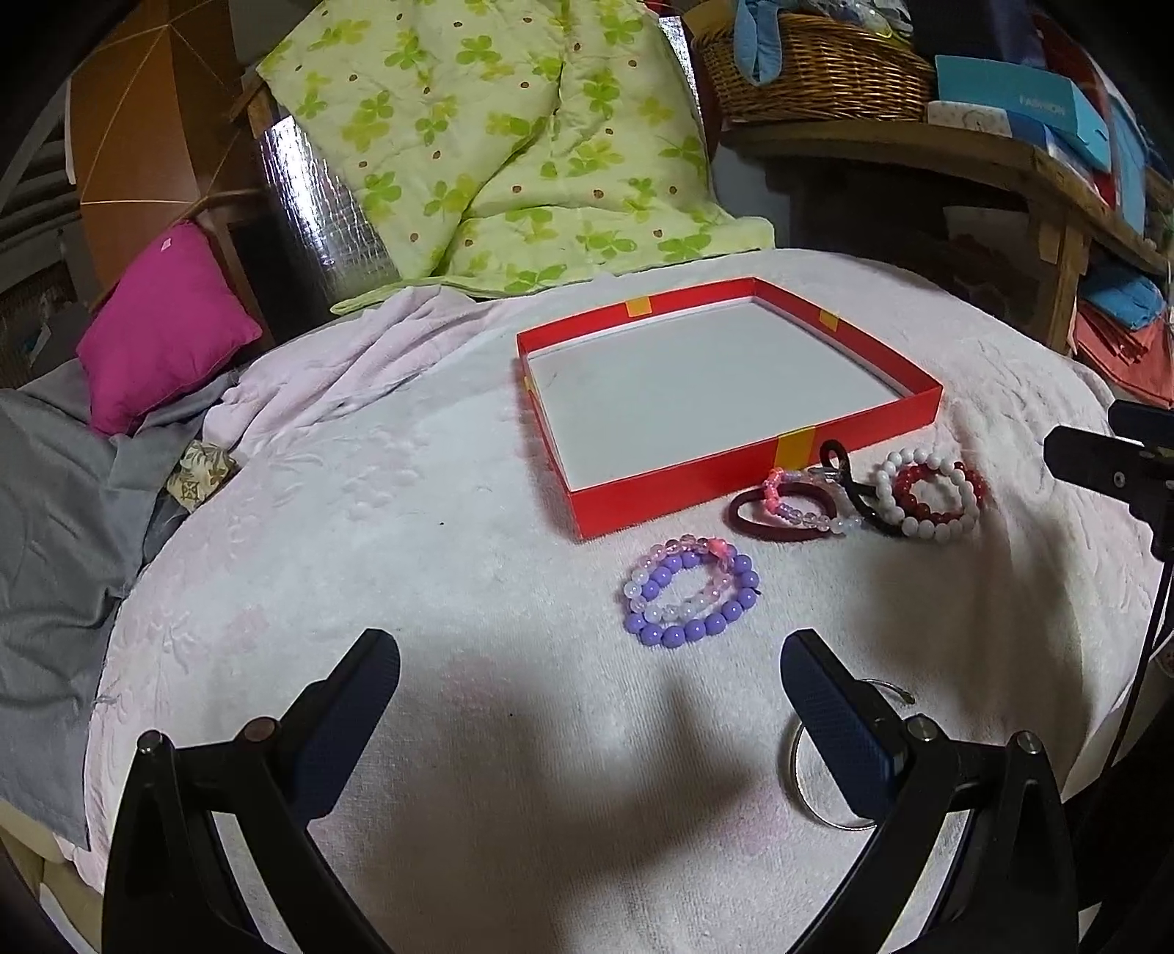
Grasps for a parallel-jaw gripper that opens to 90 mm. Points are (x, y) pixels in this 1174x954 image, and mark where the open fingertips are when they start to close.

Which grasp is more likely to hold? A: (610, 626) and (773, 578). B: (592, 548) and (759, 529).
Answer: A

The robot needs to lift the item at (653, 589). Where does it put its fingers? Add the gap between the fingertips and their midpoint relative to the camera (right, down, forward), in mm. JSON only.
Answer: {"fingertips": [[599, 608], [779, 569]], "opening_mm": 87, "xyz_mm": [48, 40, 202]}

